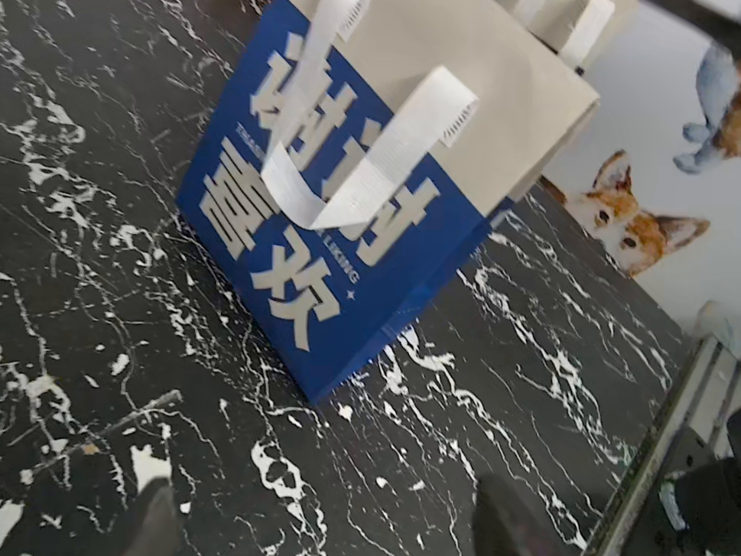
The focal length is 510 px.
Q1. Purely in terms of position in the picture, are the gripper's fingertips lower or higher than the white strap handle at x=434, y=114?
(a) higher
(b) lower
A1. b

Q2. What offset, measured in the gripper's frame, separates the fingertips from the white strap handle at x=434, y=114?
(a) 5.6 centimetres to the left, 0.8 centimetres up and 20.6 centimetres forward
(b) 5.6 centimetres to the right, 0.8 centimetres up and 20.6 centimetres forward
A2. b

